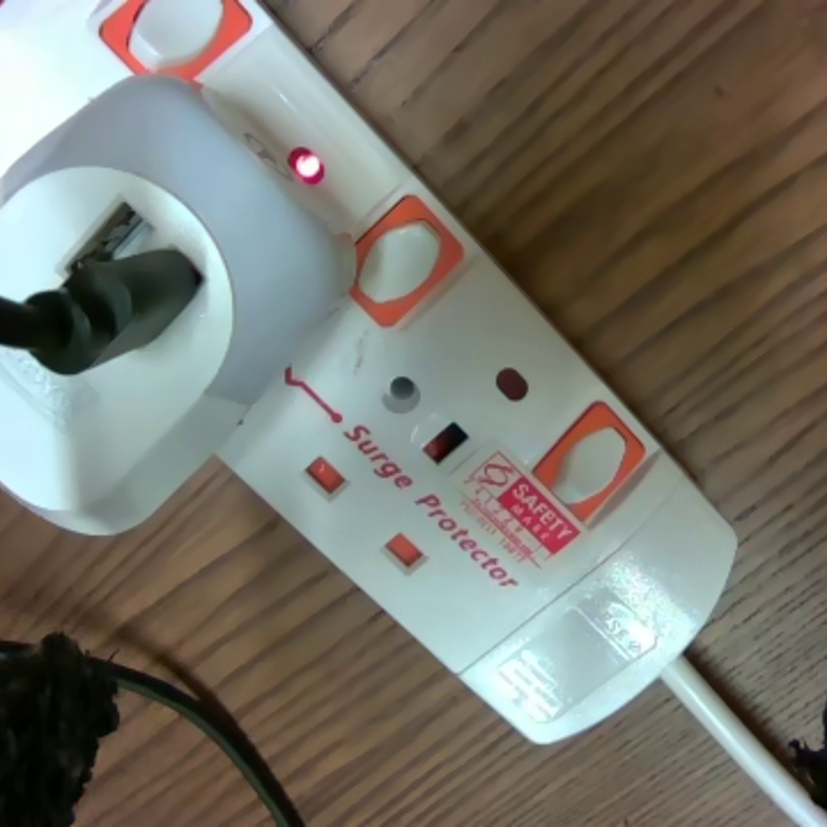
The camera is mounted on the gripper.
the small red light at 308,164 horizontal side vs hand: left
Wrist camera up/down from the gripper's centerline toward the small red light at 308,164: up
the power strip offset above or below gripper aim (wrist camera): up by 0.4 cm
TCP approach offset of the small red light at 308,164: 6.4 cm
the power strip sideways distance from gripper: left by 0.5 cm
